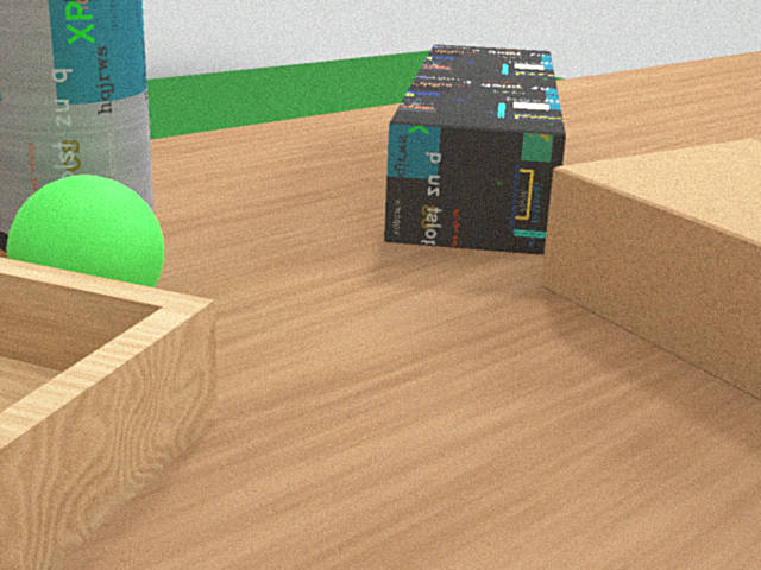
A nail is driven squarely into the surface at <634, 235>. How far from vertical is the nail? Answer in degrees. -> 90
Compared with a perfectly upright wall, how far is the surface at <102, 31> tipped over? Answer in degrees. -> 0
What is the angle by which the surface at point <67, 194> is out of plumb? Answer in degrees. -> 67
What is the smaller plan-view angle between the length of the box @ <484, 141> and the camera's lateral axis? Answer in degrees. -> 82
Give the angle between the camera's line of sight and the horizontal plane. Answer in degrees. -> 22
